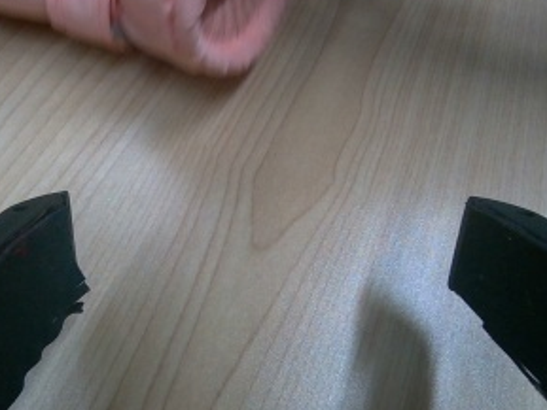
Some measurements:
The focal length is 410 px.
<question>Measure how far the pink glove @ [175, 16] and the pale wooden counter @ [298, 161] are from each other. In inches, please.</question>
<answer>2.2</answer>
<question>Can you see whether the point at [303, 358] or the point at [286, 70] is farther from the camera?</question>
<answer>point at [286, 70]</answer>
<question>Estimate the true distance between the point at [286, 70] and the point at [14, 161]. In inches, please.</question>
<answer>3.8</answer>
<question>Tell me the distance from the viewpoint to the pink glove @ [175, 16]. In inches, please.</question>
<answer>4.5</answer>
